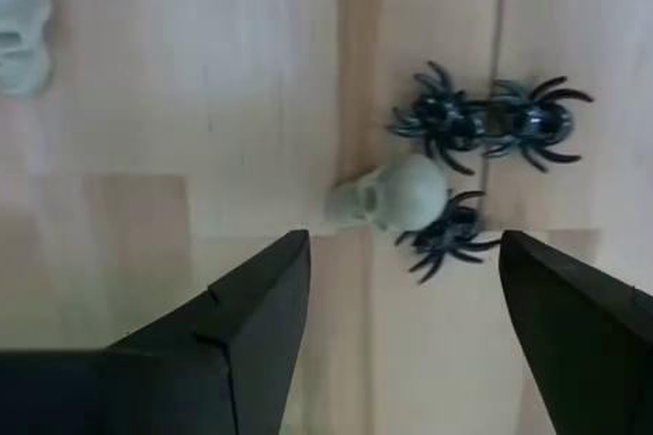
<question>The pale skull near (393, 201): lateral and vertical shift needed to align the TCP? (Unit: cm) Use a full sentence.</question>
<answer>Aiming the tool tip at the pale skull near (393, 201) without moving forward requires 0.5 cm to the left and 0.7 cm up.</answer>
